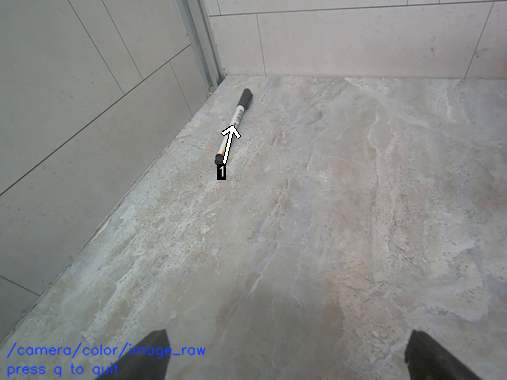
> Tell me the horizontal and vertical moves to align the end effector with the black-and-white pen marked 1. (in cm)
6.3 cm to the left, 2.2 cm up
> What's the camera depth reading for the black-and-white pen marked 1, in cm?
~30.9 cm
